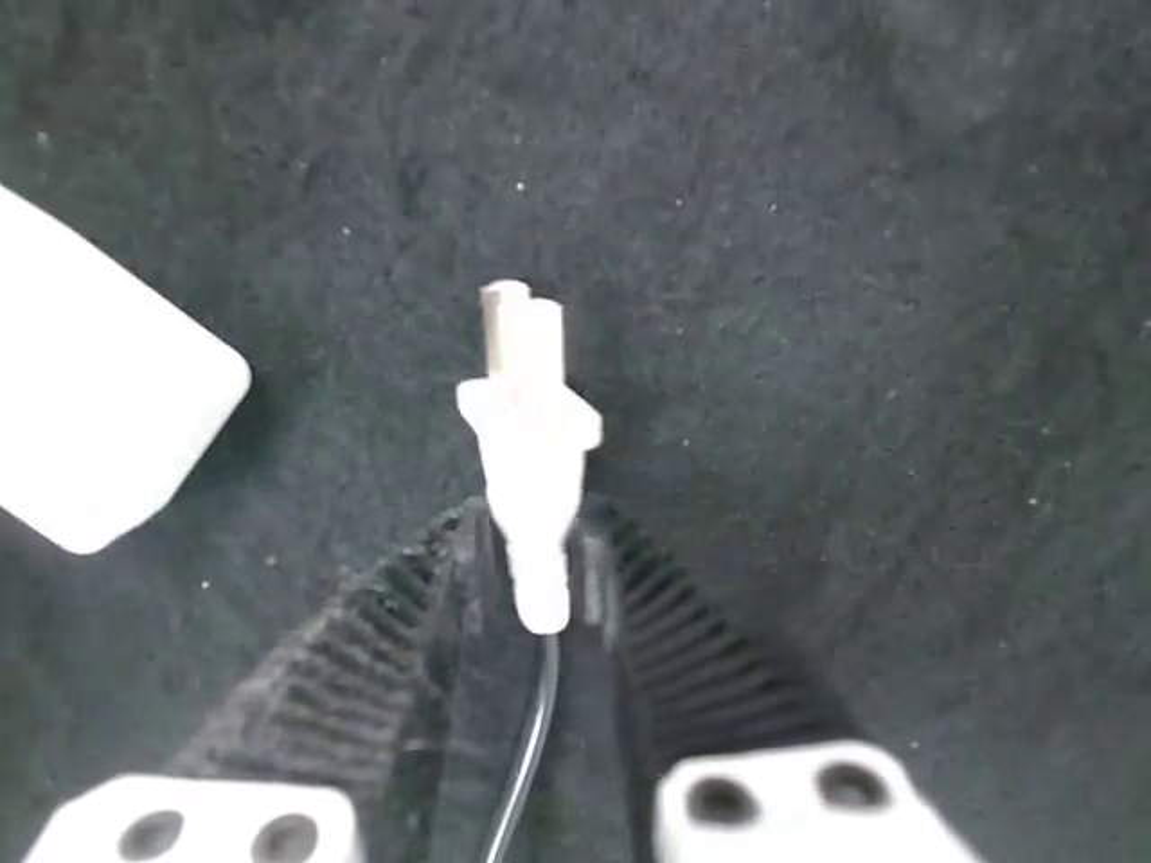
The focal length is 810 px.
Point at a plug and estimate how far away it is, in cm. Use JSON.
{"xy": [527, 452], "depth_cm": 11.3}
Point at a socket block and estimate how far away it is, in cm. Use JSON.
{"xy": [90, 414], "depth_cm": 10.0}
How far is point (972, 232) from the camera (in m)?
0.119
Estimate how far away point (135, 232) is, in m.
0.115
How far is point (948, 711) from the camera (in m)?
0.141
